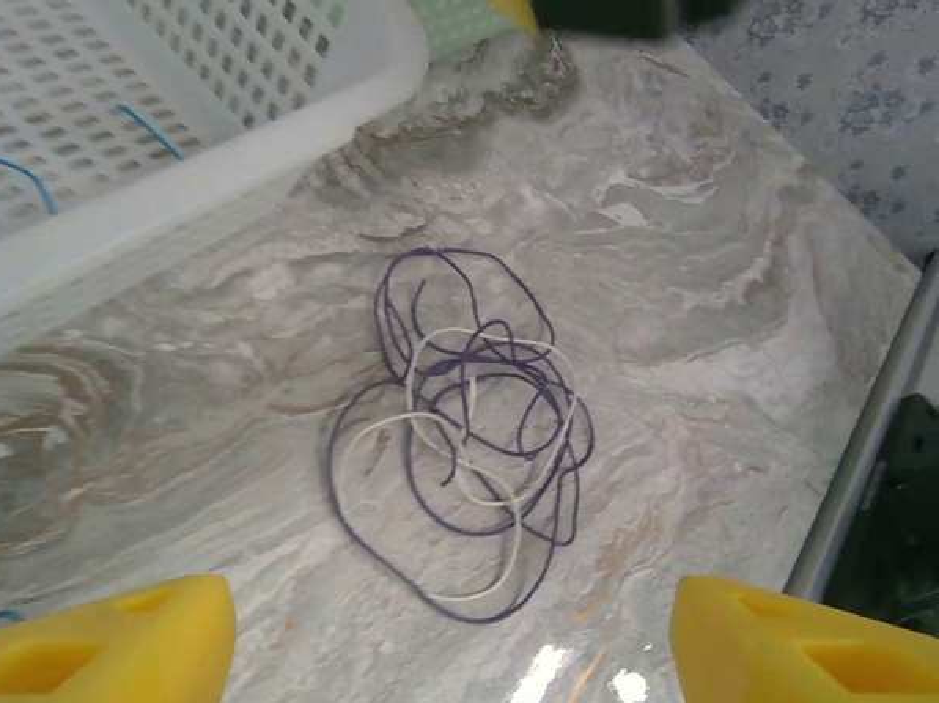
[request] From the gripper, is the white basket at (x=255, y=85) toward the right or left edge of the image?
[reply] left
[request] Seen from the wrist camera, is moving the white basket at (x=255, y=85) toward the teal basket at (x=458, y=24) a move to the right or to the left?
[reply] right
